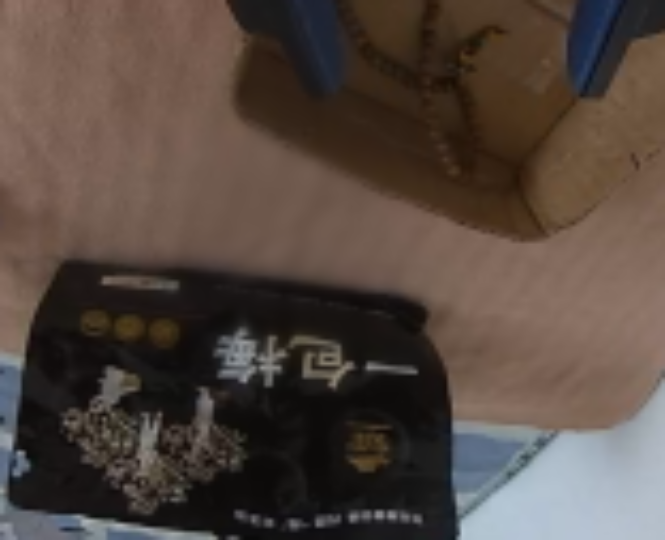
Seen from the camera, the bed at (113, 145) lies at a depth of 11 inches.
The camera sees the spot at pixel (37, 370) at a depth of 11 inches.
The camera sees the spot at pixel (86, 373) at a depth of 11 inches.
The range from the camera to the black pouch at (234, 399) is 12 inches.
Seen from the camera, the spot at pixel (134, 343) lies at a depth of 12 inches.
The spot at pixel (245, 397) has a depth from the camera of 12 inches.
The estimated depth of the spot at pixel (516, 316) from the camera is 15 inches.
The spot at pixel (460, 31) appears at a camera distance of 10 inches.
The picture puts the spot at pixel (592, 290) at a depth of 15 inches.
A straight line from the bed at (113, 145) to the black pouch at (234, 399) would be 6 inches long.
